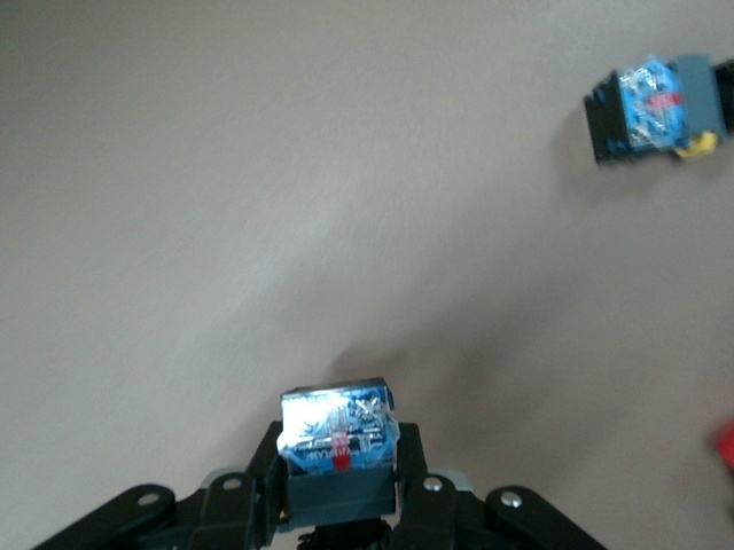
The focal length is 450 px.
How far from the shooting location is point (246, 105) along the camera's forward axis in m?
0.20

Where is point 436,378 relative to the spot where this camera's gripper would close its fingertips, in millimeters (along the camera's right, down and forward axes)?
(40, -17, 37)

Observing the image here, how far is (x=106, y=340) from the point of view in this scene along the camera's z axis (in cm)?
19.7

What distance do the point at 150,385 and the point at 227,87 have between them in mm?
138

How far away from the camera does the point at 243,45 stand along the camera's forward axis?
20.1cm

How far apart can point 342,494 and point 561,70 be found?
7.97 inches

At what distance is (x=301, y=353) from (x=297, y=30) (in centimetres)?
14.7

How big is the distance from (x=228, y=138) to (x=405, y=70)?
8.6 cm

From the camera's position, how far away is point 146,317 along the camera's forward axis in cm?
19.8

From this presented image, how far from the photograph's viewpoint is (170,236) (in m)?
0.20

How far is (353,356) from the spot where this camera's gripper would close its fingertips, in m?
0.04

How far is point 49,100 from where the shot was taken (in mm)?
198

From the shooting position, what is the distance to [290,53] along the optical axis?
20.1cm

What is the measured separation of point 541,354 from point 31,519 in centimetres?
23.7

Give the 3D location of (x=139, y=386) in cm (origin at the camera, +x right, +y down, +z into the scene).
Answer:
(-10.3, 4.8, 19.7)

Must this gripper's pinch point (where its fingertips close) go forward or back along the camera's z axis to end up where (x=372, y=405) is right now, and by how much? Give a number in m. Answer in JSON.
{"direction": "back", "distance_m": 0.031}

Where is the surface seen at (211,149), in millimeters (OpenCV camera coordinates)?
(-72, -59, 200)

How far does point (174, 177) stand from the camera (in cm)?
19.9

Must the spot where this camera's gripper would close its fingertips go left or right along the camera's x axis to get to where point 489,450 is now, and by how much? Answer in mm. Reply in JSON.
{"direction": "right", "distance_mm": 65}

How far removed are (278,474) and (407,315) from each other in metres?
0.09

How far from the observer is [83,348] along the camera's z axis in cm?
19.6

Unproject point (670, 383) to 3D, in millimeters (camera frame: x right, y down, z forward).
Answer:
(141, 49, 207)
